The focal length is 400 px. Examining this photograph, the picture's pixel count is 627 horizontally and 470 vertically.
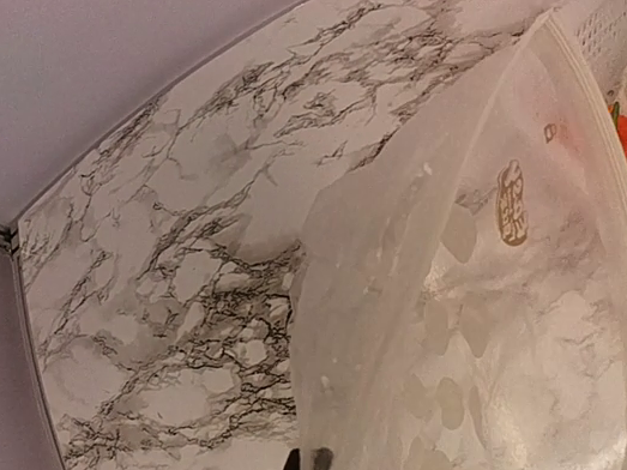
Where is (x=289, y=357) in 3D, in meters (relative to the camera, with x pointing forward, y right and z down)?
(0.328, -0.020, 0.103)

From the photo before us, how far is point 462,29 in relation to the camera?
37.0 centimetres

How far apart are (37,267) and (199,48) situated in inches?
14.13

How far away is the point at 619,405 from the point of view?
0.235 m

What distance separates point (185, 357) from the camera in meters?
0.354

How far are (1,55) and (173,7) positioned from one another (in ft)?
0.677

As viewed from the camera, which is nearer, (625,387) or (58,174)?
(625,387)

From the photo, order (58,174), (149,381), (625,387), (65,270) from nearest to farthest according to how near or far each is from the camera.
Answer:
(625,387) < (149,381) < (65,270) < (58,174)

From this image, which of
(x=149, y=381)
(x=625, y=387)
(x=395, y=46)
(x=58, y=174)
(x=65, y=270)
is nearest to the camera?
(x=625, y=387)

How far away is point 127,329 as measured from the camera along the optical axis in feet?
1.255

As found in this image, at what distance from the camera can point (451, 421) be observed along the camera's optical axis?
277 millimetres

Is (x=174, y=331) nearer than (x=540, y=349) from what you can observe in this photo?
No

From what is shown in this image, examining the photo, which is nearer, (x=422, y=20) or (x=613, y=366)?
(x=613, y=366)

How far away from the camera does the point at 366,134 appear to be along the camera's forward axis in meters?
0.365

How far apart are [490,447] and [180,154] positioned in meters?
0.414

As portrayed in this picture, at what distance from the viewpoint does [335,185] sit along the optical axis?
0.359m

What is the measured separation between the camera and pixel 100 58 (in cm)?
40.6

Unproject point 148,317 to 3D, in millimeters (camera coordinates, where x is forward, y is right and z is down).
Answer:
(378, -166, 81)

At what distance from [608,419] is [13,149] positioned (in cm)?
71.2

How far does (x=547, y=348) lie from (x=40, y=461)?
1.960 feet

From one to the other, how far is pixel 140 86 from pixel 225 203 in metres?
0.226

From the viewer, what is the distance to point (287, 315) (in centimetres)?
33.8

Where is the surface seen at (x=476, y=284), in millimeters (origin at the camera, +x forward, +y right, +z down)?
(308, 132, 39)
